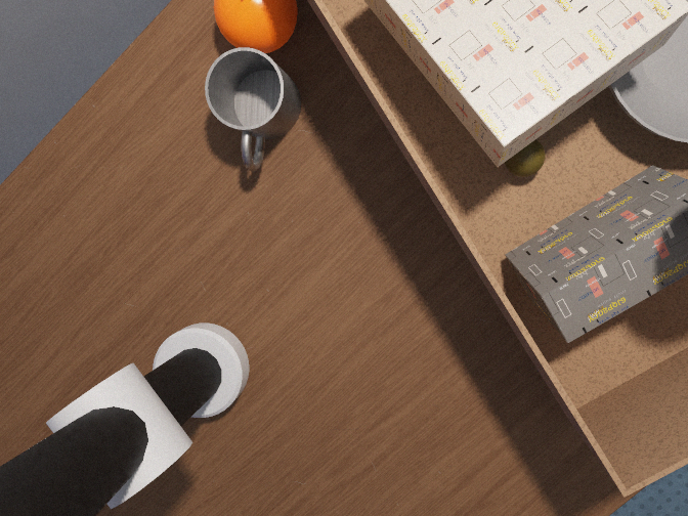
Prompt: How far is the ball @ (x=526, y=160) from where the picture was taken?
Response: Estimated at 55.7 cm.

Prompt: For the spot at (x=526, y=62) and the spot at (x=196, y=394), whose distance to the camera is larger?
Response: That would be the spot at (x=196, y=394).

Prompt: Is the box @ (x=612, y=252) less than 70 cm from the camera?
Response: yes

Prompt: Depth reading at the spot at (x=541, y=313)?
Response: Approximately 60.8 cm.

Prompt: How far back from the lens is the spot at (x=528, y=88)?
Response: I'd estimate 45.8 cm.

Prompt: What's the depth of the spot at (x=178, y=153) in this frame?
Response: That's 64.1 cm.

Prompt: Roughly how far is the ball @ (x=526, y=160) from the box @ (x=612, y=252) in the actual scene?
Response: They're about 12.5 cm apart.

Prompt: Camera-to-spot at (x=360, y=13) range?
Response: 60.1 cm or so.

